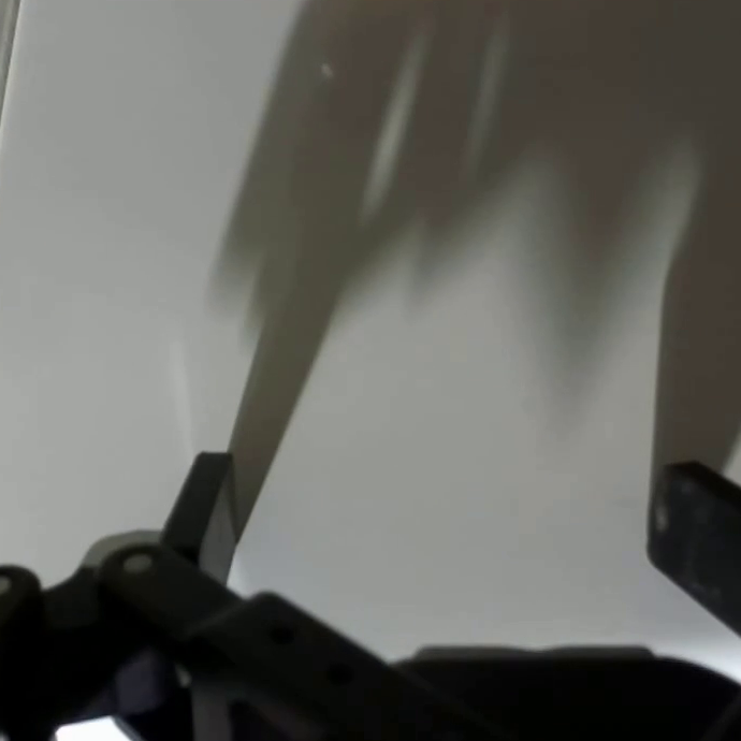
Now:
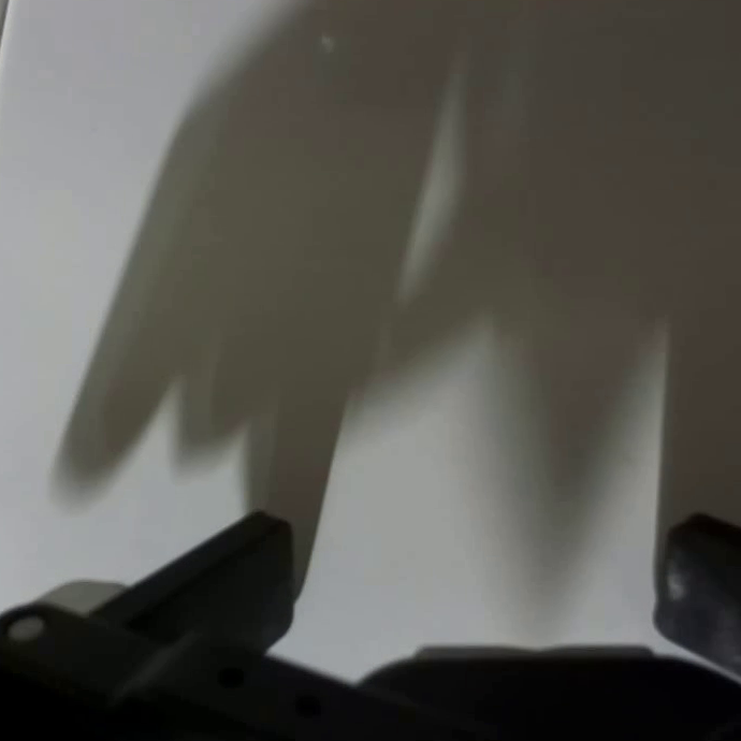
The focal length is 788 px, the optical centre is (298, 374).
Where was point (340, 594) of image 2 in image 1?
[313, 556]
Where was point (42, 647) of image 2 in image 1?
on the gripper
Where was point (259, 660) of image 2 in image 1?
on the gripper
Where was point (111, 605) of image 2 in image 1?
on the gripper
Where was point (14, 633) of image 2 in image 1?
on the gripper
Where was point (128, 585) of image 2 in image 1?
on the gripper
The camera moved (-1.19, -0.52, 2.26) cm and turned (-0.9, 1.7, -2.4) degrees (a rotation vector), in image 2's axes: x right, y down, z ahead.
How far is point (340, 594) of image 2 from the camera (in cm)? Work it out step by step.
Same point in image 1: (313, 556)
Lens distortion: small
Corrected for the turn = (313, 556) rotated by (0.9, -1.7, 2.4) degrees = (282, 543)
Parallax in x = 282 − 340 = -58 px
Pixels from centre = 282 − 298 = -16 px
Depth = (focal length × move right − pixels from centre × move ahead) / parallax = (788 × (-1.19) − (-16) × 2.26) / (-58) = (-937.72 − (-36.16)) / (-58) = -901.56 / (-58) = 15.5 cm
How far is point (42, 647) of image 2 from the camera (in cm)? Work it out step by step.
Same point in image 1: it moves with the camera, so can't triangulate
Depth ≈ 9.6 cm
